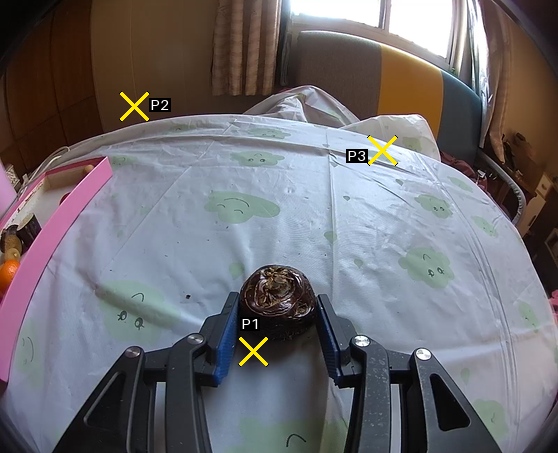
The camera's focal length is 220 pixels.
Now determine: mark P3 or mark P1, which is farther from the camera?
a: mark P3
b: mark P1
a
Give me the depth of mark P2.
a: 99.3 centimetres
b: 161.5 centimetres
a
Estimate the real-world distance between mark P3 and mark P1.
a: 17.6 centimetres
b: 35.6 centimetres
b
